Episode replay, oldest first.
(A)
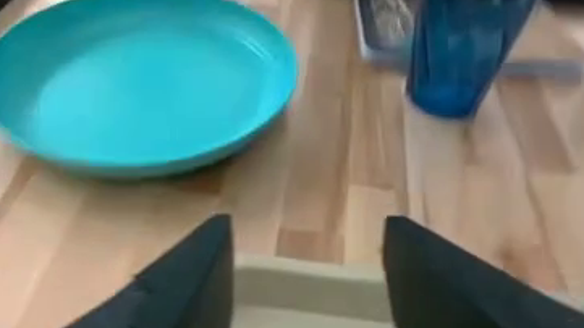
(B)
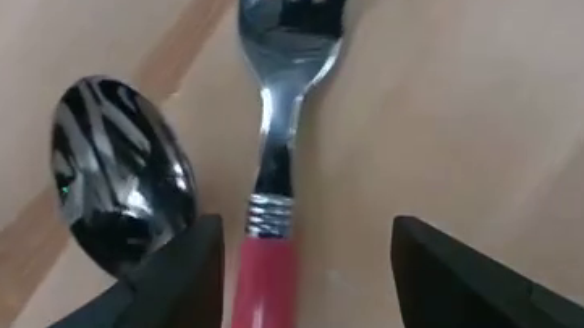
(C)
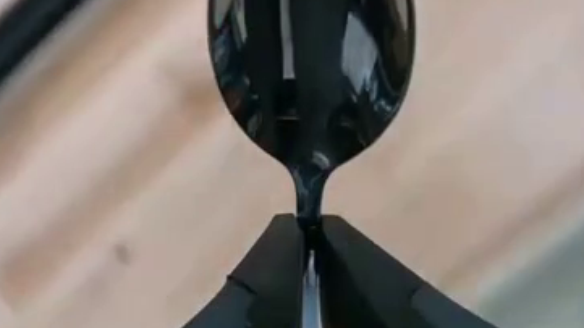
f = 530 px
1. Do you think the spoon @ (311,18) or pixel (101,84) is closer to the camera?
the spoon @ (311,18)
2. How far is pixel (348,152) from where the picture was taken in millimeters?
about 101 millimetres
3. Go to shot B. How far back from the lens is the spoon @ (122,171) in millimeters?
about 115 millimetres
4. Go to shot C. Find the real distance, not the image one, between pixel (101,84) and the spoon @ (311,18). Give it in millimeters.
about 202 millimetres
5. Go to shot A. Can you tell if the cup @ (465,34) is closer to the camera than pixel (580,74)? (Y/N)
Y
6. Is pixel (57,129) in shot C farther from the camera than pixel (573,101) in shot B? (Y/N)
Y
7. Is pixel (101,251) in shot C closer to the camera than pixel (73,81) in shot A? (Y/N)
Y
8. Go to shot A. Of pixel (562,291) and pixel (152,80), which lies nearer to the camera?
pixel (562,291)
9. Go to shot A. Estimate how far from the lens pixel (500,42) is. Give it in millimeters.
about 400 millimetres
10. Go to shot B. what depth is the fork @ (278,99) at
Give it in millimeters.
about 123 millimetres
